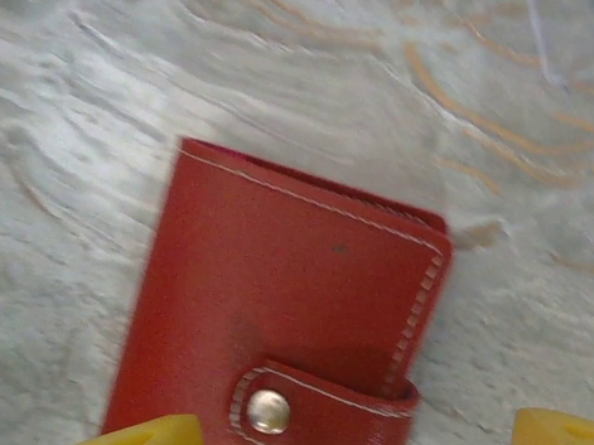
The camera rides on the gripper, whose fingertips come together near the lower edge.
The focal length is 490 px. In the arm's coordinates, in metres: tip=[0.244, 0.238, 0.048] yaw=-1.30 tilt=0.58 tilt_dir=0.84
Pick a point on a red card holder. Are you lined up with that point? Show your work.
Red card holder: pixel (293, 283)
Going straight down, the gripper lands at: (380, 412)
Offset right in the picture ≈ -0.019 m
Offset up in the picture ≈ 0.029 m
Picture right, in the arm's axes = (cos(yaw), sin(yaw)) = (cos(-1.30), sin(-1.30)) = (0.267, -0.964)
Picture up, in the arm's axes = (-sin(yaw), cos(yaw)) = (0.964, 0.267)
Move = offset right × picture right + offset up × picture up = -0.019 × (0.267, -0.964) + 0.029 × (0.964, 0.267) = (0.023, 0.026) m
Goal = tip + move = (0.244, 0.238) + (0.023, 0.026) = (0.267, 0.264) m
Distance to move = √(0.023² + 0.026²) = 0.035 m
Lined up (within 0.02 m)? 0.035 ≥ 0.02, so no
